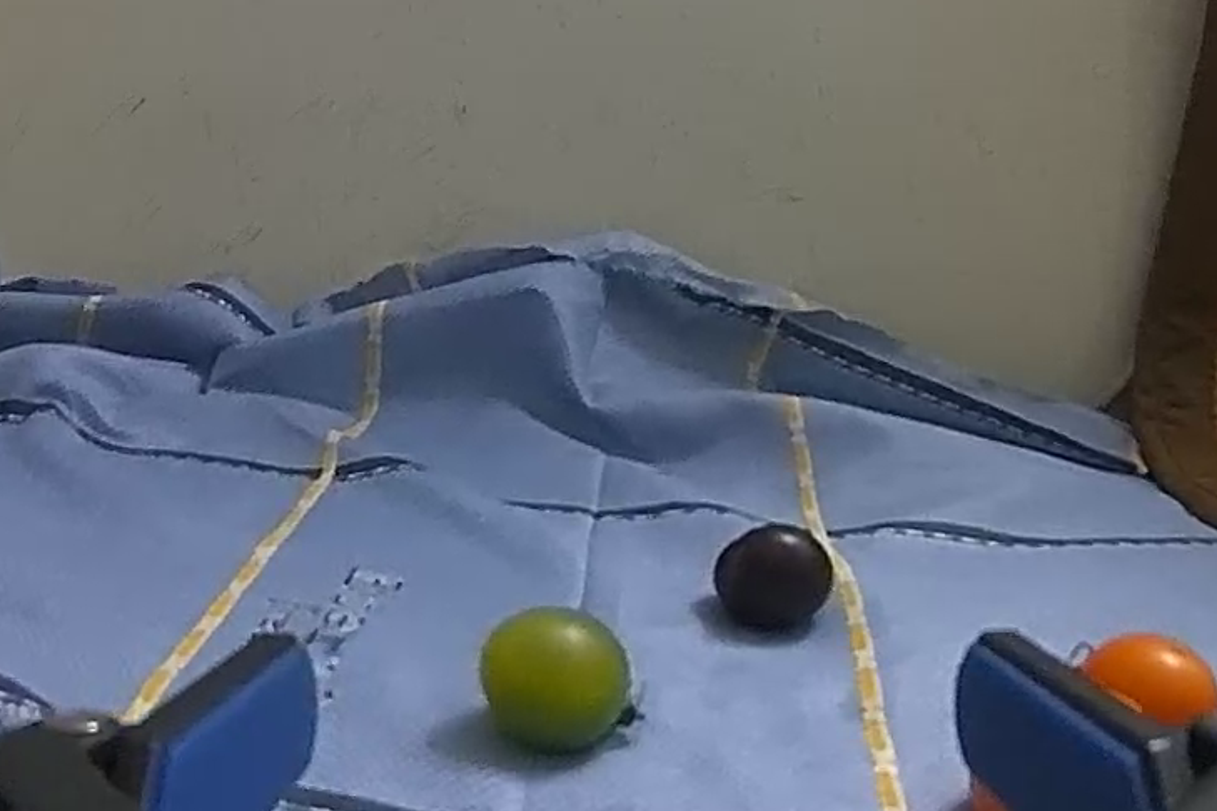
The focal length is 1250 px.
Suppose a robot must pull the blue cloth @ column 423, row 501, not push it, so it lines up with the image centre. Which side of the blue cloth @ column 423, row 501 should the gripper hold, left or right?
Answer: Right.
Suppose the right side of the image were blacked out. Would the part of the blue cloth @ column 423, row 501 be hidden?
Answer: No.
